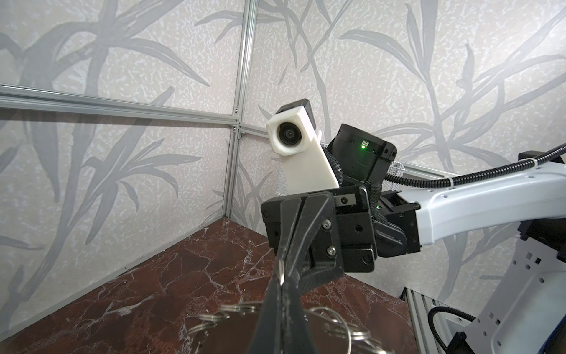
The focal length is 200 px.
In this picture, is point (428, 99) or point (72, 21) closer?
point (72, 21)

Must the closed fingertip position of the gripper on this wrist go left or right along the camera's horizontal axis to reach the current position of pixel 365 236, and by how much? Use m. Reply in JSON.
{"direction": "right", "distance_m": 0.074}

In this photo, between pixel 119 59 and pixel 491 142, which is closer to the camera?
pixel 119 59

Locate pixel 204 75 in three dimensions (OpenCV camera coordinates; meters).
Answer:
(-0.243, -0.296, 0.624)

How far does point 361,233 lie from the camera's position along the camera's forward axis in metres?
0.176

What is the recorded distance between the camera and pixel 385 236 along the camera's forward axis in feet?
0.749

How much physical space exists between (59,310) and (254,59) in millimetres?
825

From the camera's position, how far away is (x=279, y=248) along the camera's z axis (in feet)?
0.425

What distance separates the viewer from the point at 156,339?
387 mm

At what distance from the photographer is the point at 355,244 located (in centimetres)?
17.8

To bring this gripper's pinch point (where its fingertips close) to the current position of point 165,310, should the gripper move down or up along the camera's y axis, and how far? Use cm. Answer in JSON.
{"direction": "down", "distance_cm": 22.7}

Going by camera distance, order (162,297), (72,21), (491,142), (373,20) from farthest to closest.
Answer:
(373,20) > (491,142) > (162,297) > (72,21)

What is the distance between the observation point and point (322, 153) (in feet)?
0.575

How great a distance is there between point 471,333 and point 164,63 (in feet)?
2.684

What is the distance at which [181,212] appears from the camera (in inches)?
26.97

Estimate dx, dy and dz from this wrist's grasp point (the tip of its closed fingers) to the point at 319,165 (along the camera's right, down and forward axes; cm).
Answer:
(3.5, -6.0, 8.6)

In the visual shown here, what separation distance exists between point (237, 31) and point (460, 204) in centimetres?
77.4

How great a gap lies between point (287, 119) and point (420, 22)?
2.066 ft

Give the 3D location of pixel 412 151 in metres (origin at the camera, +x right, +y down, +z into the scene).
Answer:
(0.389, -0.068, 0.591)

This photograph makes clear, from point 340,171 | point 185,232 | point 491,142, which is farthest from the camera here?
point 185,232

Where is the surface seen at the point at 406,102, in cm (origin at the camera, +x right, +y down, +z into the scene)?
(36.4, -20.0, 57.8)

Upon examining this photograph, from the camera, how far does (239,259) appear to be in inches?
24.82

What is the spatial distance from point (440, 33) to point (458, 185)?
19.53 inches

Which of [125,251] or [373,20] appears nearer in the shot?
[125,251]

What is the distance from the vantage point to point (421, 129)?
574 millimetres

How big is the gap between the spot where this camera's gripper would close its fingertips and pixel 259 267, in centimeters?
57.1
